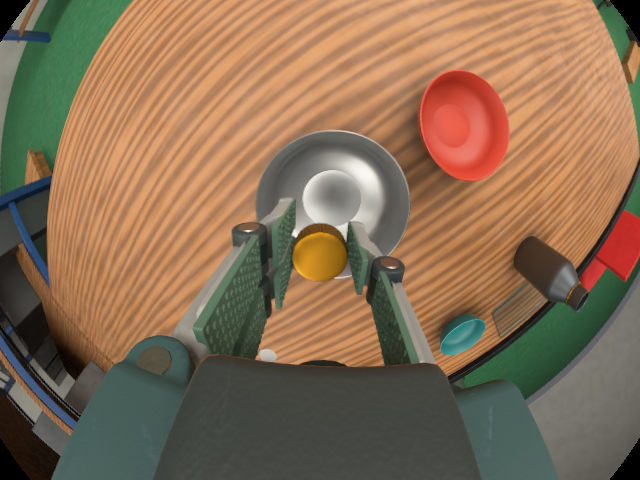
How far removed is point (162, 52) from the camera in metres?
0.20

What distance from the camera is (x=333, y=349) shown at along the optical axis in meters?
0.42

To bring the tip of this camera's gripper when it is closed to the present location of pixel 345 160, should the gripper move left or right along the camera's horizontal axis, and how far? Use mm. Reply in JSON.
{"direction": "right", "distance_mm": 30}

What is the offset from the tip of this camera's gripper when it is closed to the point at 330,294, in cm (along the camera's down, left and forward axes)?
(8.4, -1.6, 18.1)

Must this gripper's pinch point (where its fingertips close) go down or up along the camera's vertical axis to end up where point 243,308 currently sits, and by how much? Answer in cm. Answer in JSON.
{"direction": "down", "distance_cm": 2.6}

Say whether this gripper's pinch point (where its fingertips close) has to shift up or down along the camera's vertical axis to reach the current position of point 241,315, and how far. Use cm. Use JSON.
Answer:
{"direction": "down", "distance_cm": 2.7}

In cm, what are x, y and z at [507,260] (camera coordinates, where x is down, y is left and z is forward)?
(3.9, -35.7, 32.7)

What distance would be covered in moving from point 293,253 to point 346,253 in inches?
1.67

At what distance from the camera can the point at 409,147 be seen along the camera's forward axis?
0.26m

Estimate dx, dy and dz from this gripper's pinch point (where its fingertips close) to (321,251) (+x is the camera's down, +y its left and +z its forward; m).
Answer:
(0.005, -0.001, 0.004)

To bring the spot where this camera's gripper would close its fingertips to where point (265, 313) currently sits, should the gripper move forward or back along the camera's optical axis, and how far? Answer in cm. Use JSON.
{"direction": "back", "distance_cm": 4.2}

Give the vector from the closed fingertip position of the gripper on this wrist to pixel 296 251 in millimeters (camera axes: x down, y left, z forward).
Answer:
(5, 19, 4)

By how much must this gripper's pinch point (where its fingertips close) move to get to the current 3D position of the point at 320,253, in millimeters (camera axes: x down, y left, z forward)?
(7, 0, 4)

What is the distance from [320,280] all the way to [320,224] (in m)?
0.05

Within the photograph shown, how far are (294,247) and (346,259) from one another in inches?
1.69

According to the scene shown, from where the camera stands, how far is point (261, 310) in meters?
0.12

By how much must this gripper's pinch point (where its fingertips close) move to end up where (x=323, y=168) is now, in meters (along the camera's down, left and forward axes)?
(-0.091, -0.004, 0.092)

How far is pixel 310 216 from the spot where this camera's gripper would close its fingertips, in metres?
0.13

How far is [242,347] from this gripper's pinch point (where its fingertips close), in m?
0.10

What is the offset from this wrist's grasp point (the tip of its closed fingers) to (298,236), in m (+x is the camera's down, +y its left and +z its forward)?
(-0.007, 0.019, 0.014)
